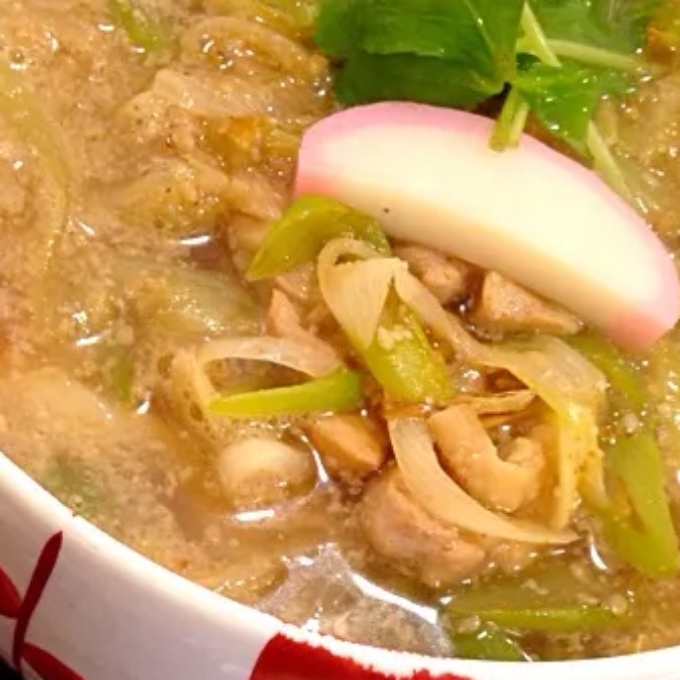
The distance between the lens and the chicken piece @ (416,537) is 367 mm.
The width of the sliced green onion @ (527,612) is 10 mm.
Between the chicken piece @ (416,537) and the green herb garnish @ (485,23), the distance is 81 mm.
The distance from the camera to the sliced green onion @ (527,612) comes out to 372 mm.
